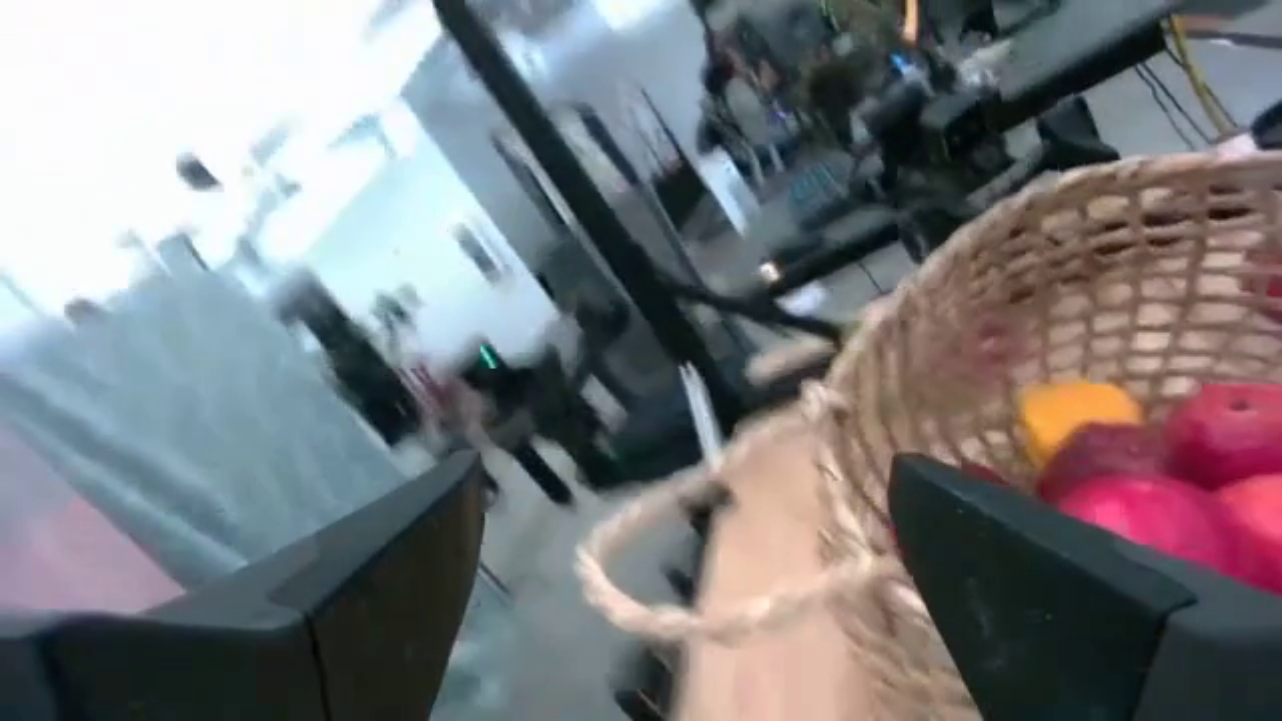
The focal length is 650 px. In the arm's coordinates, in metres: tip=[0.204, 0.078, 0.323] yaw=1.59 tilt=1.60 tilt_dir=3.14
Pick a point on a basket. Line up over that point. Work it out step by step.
Basket: pixel (1088, 287)
Where the gripper would land: below the image
Offset right in the image ≈ 0.217 m
Offset up in the image ≈ 0.309 m
Image right, in the arm's axes = (cos(yaw), sin(yaw)) = (cos(1.59), sin(1.59)) = (-0.019, 1.000)
Image up, in the arm's axes = (-sin(yaw), cos(yaw)) = (-1.000, -0.019)
Move = offset right × image right + offset up × image up = 0.217 × (-0.019, 1.000) + 0.309 × (-1.000, -0.019) = (-0.313, 0.211) m
New position = tip + move = (0.204, 0.078) + (-0.313, 0.211) = (-0.109, 0.289) m
Length of the move = √((-0.313)² + 0.211²) = 0.377 m
Lined up already (within 0.02 m)? 0.377 ≥ 0.02, so no
